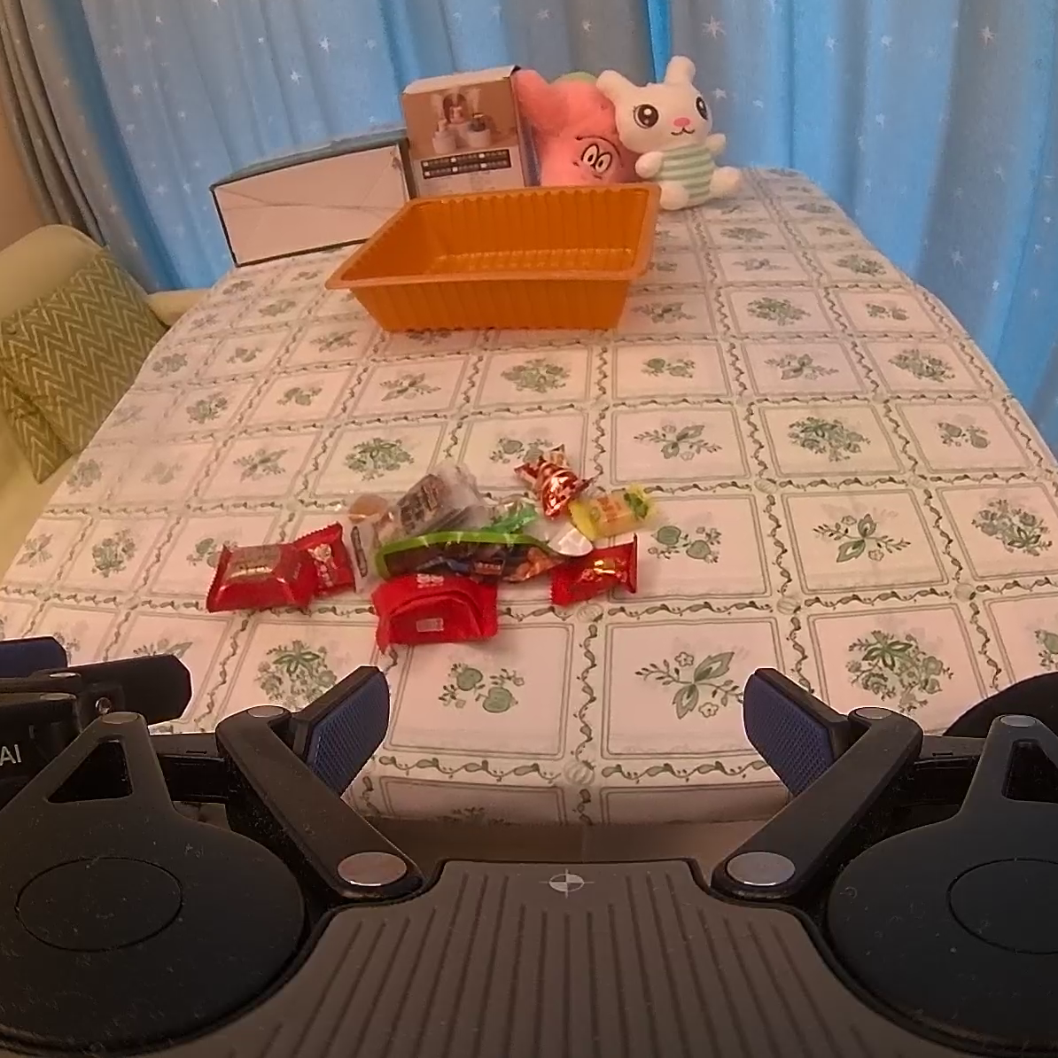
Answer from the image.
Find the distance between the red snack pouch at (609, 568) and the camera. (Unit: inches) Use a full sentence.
The distance between the lens and the red snack pouch at (609, 568) is 13.1 inches.
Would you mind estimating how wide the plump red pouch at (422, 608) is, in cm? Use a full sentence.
The plump red pouch at (422, 608) has a width of 3.4 centimetres.
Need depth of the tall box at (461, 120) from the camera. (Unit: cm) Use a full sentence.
The z-distance from the camera to the tall box at (461, 120) is 67.2 centimetres.
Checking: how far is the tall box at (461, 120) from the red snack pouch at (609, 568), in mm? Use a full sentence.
The distance from the tall box at (461, 120) to the red snack pouch at (609, 568) is 617 millimetres.
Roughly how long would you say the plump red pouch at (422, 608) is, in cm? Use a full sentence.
The length of the plump red pouch at (422, 608) is about 6.1 centimetres.
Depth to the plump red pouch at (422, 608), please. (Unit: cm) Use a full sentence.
Measured from the camera, the plump red pouch at (422, 608) is 31.9 centimetres away.
